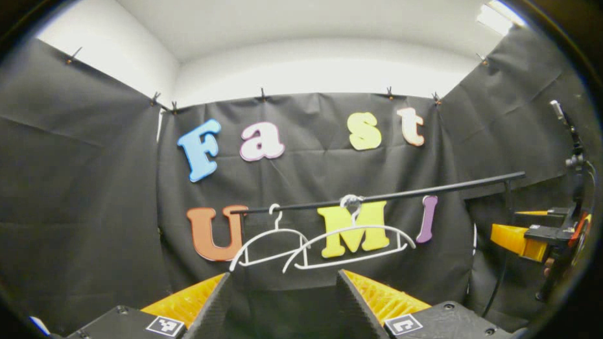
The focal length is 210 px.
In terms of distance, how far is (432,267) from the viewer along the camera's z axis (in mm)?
786

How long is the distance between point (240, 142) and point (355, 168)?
0.583 m

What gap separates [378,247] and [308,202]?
0.412 metres

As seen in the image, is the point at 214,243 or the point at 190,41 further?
the point at 190,41

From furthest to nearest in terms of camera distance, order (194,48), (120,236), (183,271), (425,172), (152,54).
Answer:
(194,48)
(152,54)
(425,172)
(183,271)
(120,236)

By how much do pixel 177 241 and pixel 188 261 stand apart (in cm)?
12.1

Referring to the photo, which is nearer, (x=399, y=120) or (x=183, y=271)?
(x=183, y=271)

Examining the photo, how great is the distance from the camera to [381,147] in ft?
3.380

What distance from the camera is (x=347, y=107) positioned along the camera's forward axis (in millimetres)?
1116

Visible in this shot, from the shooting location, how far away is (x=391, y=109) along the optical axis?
1.131 m

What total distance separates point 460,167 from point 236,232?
4.108 feet

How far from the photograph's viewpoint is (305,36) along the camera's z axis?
2028 millimetres

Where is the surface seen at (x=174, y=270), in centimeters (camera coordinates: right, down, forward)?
(-60.2, 53.8, 74.3)

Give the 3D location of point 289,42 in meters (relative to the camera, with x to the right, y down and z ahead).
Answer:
(-0.110, -1.748, 2.067)

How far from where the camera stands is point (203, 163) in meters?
0.940

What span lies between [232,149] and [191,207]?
37.9cm

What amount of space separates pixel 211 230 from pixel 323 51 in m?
2.253

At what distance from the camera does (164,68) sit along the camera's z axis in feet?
5.745

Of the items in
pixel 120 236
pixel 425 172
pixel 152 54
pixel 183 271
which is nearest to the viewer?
pixel 120 236

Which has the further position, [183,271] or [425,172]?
[425,172]

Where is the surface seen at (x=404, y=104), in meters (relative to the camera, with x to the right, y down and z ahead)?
(0.658, -0.482, 1.148)

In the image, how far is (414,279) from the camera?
2.549 feet

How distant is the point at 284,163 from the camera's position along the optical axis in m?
0.971
